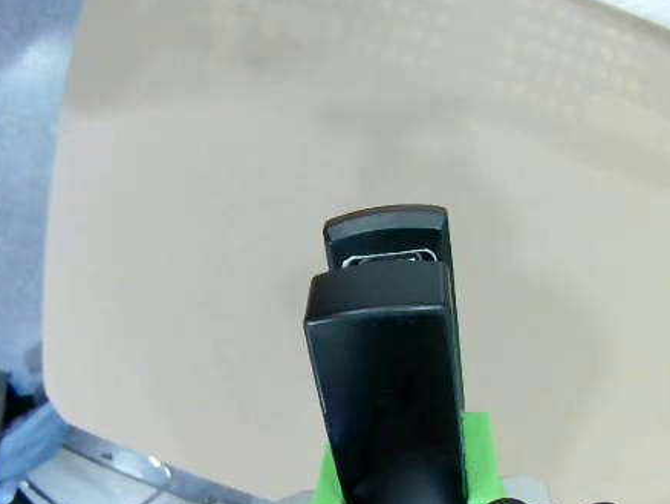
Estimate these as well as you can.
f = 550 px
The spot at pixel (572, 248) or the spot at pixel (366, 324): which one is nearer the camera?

spot at pixel (366, 324)

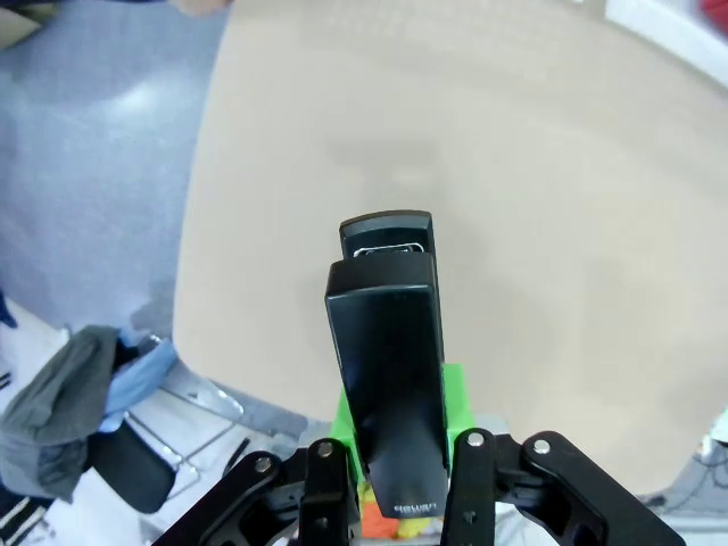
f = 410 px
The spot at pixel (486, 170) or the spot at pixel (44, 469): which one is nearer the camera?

spot at pixel (486, 170)

